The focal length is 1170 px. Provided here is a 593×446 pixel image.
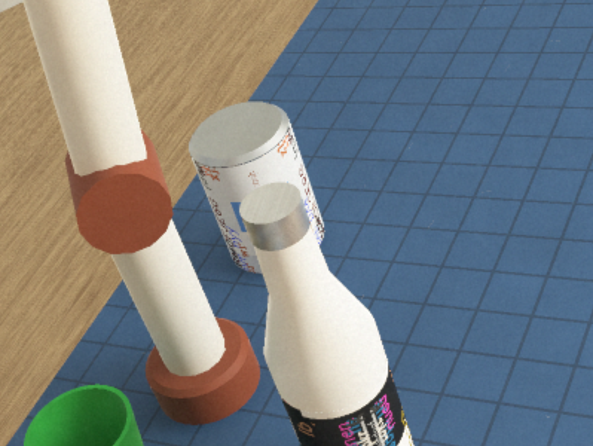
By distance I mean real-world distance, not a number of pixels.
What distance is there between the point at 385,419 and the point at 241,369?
0.548 feet

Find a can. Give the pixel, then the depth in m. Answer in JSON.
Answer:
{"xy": [245, 164], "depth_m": 0.801}

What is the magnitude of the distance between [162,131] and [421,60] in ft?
6.088

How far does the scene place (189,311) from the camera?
2.395ft

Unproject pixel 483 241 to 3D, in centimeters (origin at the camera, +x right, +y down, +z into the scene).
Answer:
(13.3, 1.3, 83.5)

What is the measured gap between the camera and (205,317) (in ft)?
2.443

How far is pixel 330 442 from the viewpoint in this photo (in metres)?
0.610

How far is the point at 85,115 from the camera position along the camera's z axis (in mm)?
633

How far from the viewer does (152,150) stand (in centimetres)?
69.5

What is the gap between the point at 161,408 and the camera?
2.603 ft

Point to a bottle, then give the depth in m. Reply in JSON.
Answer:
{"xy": [333, 376], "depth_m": 0.580}

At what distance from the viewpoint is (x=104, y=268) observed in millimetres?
2486

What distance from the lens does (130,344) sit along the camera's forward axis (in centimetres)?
85.2

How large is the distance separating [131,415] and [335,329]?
6.78 inches

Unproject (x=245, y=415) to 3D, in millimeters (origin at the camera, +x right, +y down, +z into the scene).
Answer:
(-33, 127, 767)
